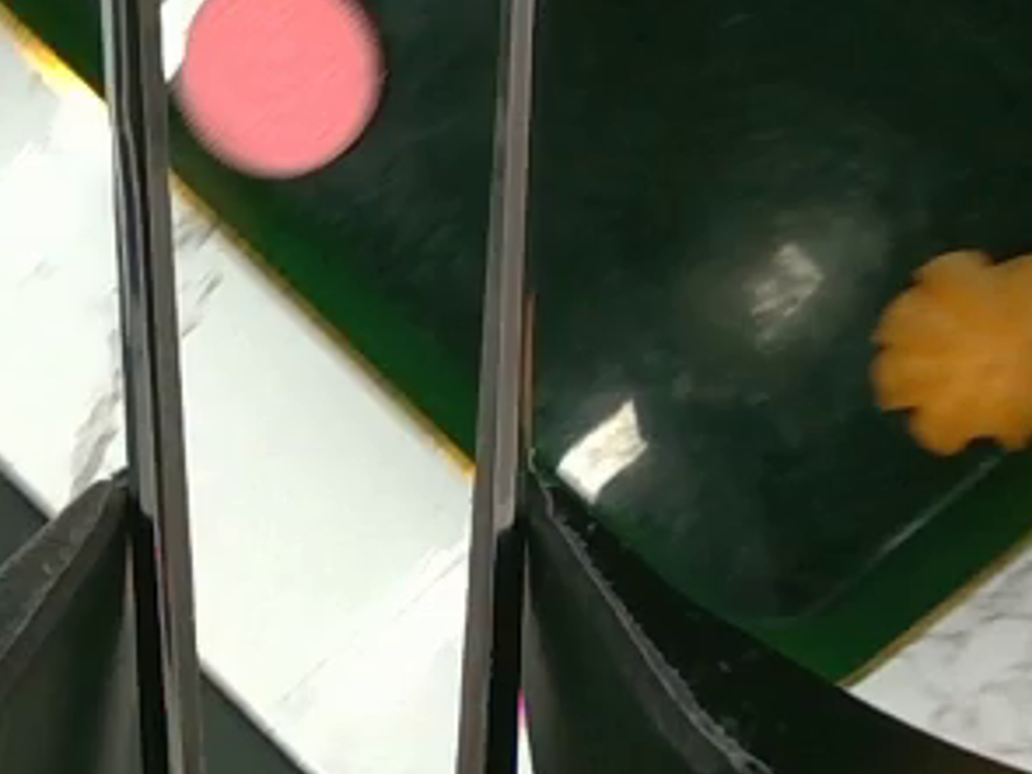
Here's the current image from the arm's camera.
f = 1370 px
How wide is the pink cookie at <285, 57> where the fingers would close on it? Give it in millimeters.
Around 45 mm, I'd say.
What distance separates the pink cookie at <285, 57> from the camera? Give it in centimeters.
Roughly 29.9 cm.
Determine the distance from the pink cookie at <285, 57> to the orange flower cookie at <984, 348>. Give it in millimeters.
The distance is about 158 mm.
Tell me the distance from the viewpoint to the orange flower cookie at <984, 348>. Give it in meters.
About 0.277 m.
